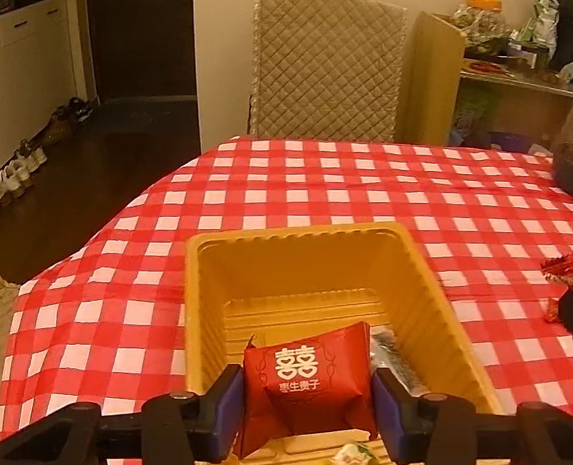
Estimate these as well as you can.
> What's the camera's distance to the surface at (413,334)?
[A] 0.386 meters [B] 0.262 meters
[A]
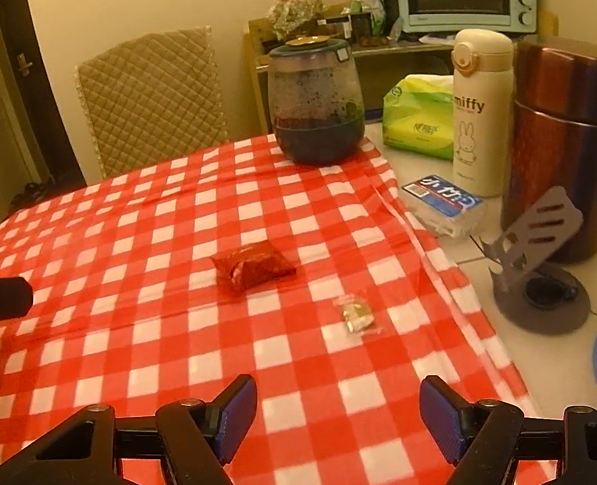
> What's the camera's distance to the surface at (533,483)?
[A] 0.749 meters [B] 0.366 meters [C] 0.088 meters [D] 0.179 meters
[D]
